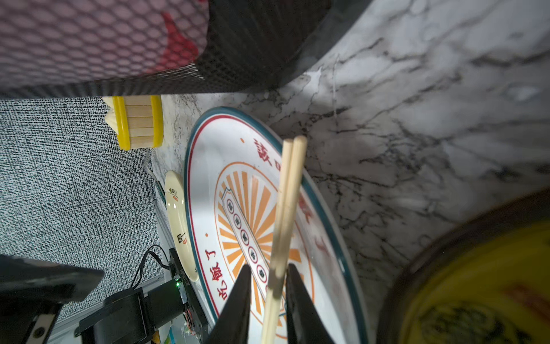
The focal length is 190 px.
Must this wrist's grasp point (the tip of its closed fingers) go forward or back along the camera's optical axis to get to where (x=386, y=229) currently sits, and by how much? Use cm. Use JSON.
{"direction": "back", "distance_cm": 2.0}

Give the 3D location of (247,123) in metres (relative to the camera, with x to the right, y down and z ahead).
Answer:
(-0.010, -0.020, 0.095)

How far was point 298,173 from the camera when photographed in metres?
0.070

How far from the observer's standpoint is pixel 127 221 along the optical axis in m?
0.600

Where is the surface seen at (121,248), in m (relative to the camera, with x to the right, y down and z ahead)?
(-0.468, 0.242, 0.611)

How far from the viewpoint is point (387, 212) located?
7.4 cm

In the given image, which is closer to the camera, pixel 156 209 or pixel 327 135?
pixel 327 135

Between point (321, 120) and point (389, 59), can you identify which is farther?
point (321, 120)

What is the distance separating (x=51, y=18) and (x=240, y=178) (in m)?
0.113

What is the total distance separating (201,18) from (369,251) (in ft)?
0.344

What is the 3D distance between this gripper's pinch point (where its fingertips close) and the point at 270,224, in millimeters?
36

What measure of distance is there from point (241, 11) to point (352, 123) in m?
0.057

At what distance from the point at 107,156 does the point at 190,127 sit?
444 mm

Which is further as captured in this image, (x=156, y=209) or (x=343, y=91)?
(x=156, y=209)

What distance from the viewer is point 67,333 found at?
21.72 inches

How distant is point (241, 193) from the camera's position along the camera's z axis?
152 mm

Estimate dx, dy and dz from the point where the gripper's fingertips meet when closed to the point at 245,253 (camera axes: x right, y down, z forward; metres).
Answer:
(-0.019, 0.017, 0.067)

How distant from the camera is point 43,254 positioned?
1.622ft

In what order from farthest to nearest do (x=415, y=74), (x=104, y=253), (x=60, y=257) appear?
(x=104, y=253) → (x=60, y=257) → (x=415, y=74)

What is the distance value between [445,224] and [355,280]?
33 millimetres

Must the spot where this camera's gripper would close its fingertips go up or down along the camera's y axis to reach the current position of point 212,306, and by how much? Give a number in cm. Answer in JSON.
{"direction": "down", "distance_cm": 8.3}

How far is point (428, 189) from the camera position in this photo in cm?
6.4

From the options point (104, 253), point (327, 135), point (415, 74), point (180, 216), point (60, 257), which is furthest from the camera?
point (104, 253)

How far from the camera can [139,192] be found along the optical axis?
1.961ft

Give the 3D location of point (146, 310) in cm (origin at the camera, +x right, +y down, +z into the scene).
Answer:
(-21.4, 23.6, 33.8)

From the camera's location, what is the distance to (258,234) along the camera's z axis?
142 mm

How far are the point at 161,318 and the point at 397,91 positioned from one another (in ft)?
1.521
